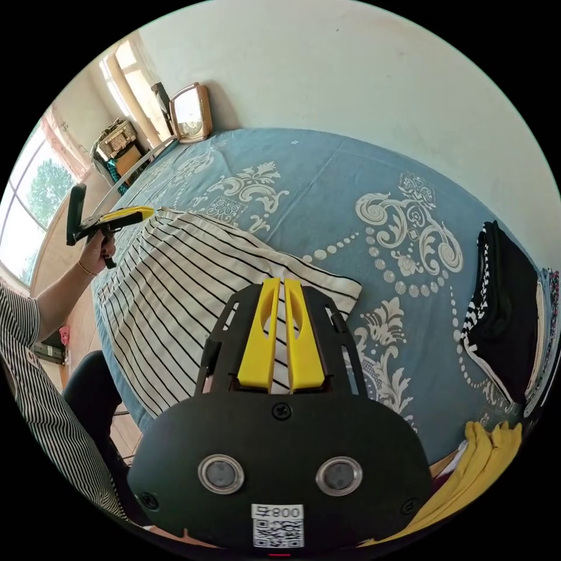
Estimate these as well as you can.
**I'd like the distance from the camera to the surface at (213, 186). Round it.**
Approximately 44 cm.

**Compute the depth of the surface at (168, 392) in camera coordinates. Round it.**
Approximately 22 cm.

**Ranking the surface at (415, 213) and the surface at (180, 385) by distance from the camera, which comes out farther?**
The surface at (415, 213).

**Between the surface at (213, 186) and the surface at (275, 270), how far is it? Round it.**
Approximately 40 cm.

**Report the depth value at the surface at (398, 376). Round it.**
Approximately 18 cm.

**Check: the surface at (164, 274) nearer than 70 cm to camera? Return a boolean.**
True

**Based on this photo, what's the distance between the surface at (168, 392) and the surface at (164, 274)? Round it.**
Approximately 25 cm.

